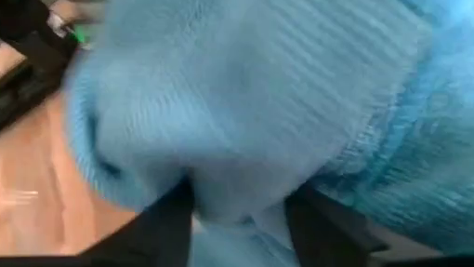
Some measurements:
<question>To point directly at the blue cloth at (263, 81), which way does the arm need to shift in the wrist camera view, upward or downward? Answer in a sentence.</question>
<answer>I'd say up.</answer>
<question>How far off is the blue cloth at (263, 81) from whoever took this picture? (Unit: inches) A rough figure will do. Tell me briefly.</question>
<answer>Depth: 3 in.</answer>
